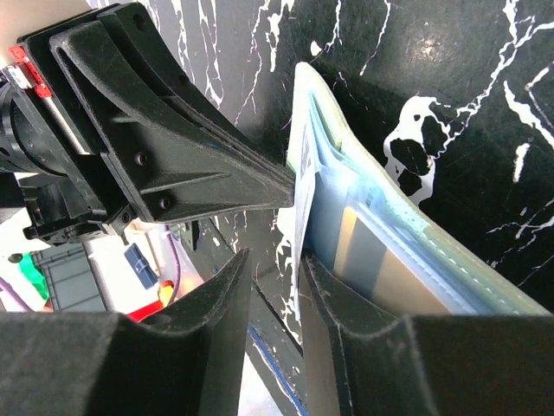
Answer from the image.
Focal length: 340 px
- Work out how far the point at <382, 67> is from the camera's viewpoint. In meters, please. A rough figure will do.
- 0.12 meters
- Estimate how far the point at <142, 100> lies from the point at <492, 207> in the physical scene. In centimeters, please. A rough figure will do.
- 14 centimeters
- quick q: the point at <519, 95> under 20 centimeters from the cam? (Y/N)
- Y
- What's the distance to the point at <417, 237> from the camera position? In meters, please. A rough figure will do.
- 0.11 meters
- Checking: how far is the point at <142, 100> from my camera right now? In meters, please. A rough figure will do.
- 0.15 meters
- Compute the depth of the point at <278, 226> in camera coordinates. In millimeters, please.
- 223 millimeters
